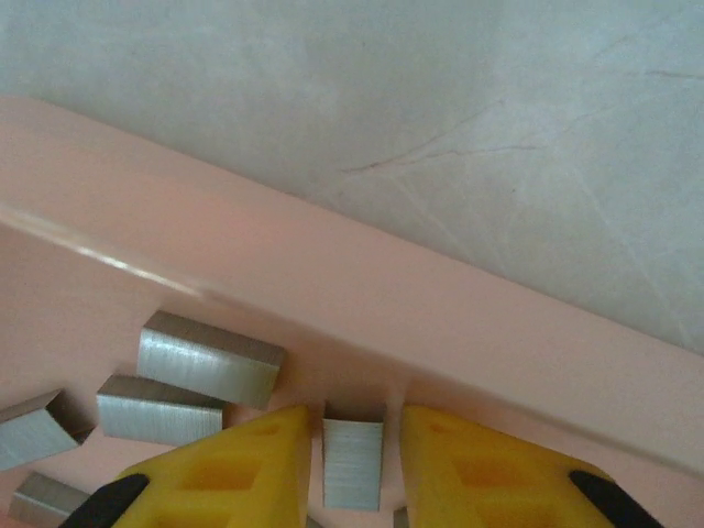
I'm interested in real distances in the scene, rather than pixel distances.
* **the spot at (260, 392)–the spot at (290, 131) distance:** 0.05 m
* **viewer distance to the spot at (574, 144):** 0.07 m
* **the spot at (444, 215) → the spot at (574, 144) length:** 0.02 m
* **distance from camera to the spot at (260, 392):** 0.09 m
